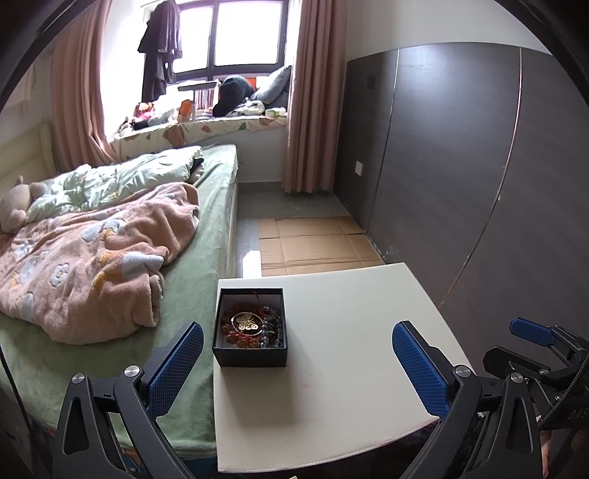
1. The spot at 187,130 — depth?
141.0 cm
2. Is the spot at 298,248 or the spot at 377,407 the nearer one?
the spot at 377,407
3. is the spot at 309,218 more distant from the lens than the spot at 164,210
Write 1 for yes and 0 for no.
1
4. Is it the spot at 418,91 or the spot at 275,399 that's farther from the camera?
the spot at 418,91
